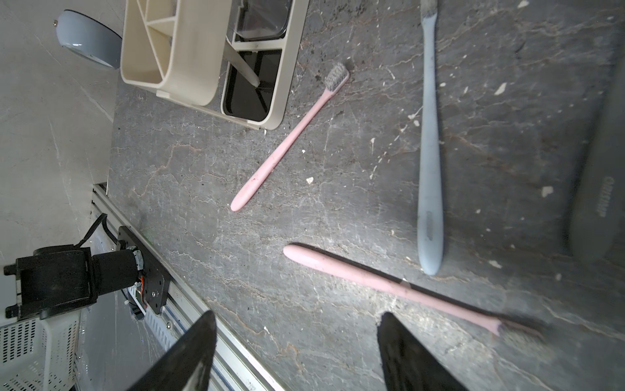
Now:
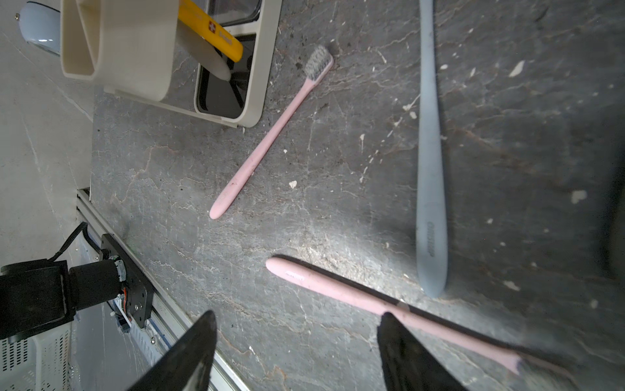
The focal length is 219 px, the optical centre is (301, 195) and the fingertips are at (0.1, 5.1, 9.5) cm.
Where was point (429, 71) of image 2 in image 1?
[430, 88]
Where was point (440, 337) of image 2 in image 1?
[436, 308]
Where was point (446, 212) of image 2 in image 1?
[442, 204]
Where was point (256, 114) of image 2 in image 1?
[278, 118]
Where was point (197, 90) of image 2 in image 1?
[224, 95]
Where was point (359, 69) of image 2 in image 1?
[371, 83]
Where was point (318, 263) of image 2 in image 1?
[331, 249]
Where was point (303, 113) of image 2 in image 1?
[321, 118]
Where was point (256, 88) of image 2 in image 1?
[280, 95]
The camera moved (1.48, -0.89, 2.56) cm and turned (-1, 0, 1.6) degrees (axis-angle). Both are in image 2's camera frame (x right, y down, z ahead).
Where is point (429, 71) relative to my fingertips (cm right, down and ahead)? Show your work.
In image 1: (430, 88)
Lens distortion: small
Corrected for the turn = (430, 88) rotated by (1, 0, -1.6) degrees = (428, 80)
Disparity in y = 80 − 71 = 9 px, too small to triangulate
Depth by eye ≈ 12.7 cm
Right of the camera ≈ 7.5 cm
Down from the camera ≈ -6.7 cm
From the fingertips = (right, down, depth) − fingertips = (7.5, -6.7, 12.7) − (0.1, 5.1, 9.5) = (7.4, -11.8, 3.2) cm
Would the fingertips close on that exact spot? no
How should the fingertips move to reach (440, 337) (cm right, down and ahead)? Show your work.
In image 1: (436, 308)
Lens distortion: small
Corrected for the turn = (436, 308) rotated by (1, 0, -1.6) degrees = (438, 299)
Disparity in y = 299 − 337 = -38 px
Pixels from centre = 299 − 195 = 104 px
Depth = (focal length × move down − pixels from centre × move ahead) ÷ disparity = (219 × (-0.89) − 104 × 2.56) ÷ (-38) = (-194.91 − 266.24) ÷ (-38) = -461.15 ÷ (-38) = 12.1 cm
Right of the camera ≈ 7.8 cm
Down from the camera ≈ 7.3 cm
From the fingertips = (right, down, depth) − fingertips = (7.8, 7.3, 12.1) − (0.1, 5.1, 9.5) = (7.7, 2.2, 2.6) cm
Would the fingertips close on that exact spot? no
